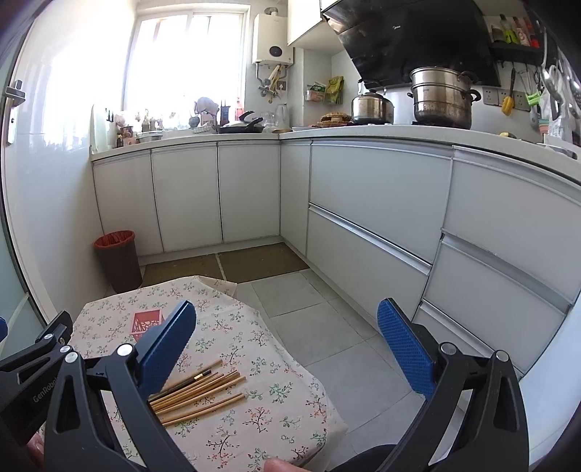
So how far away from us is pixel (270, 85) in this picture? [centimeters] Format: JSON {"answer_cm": 157.6}
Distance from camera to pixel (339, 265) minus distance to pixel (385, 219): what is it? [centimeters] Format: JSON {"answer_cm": 29.8}
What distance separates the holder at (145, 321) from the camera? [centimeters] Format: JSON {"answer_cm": 42.0}
